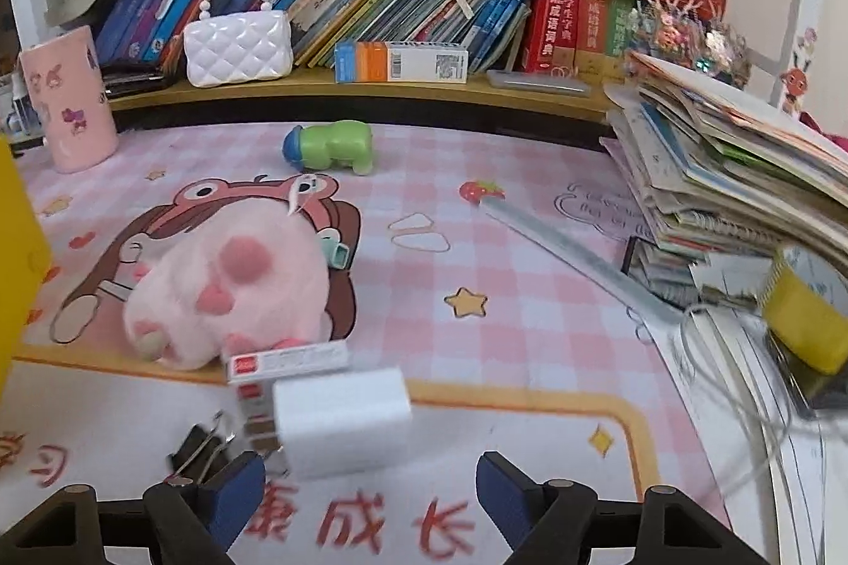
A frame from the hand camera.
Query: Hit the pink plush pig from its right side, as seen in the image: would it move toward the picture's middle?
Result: no
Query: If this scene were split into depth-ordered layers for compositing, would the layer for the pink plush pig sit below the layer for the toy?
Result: no
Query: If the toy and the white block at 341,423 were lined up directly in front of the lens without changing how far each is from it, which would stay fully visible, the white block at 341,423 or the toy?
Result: the white block
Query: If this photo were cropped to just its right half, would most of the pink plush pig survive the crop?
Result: no
